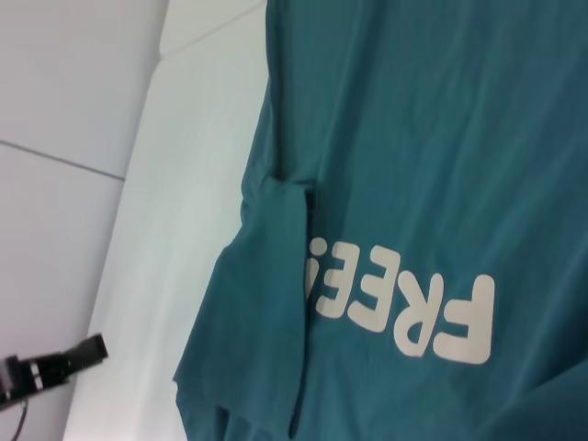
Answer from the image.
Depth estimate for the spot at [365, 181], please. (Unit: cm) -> The spot at [365, 181] appears at a camera distance of 40.0 cm.
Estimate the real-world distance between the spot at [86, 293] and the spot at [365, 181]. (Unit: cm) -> A straight line from the spot at [86, 293] to the spot at [365, 181] would be 57.7 cm long.
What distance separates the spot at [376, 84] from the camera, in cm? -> The z-distance from the camera to the spot at [376, 84] is 41.4 cm.
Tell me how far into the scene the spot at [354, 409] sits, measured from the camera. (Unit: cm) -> From where the picture was taken, the spot at [354, 409] is about 35.9 cm away.
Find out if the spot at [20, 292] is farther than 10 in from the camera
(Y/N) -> Y
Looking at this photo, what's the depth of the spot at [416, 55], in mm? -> The spot at [416, 55] has a depth from the camera of 388 mm.
